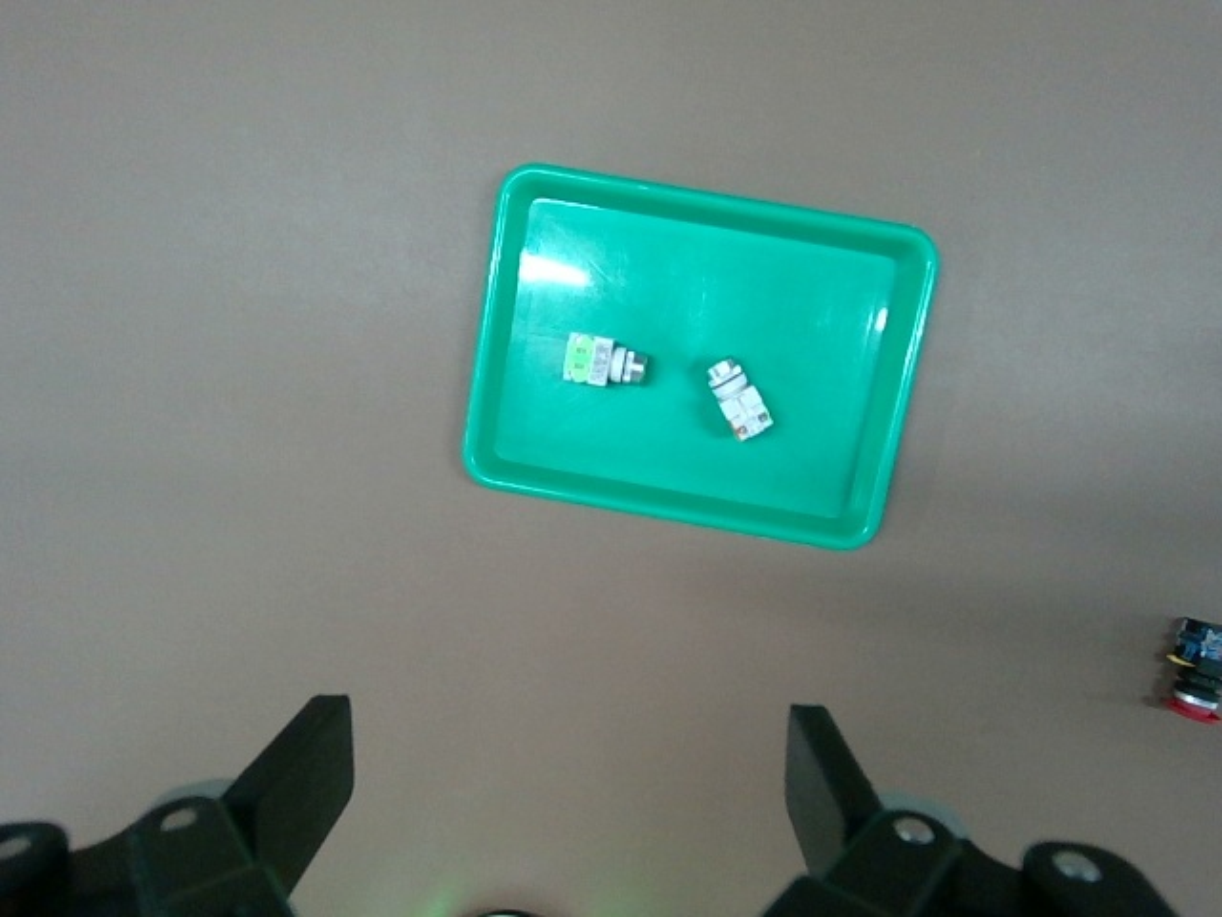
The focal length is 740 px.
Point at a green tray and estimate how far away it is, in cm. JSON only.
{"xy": [697, 277], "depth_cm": 58.7}
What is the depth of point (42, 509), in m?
0.644
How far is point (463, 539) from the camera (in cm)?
63.1
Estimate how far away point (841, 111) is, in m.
0.562
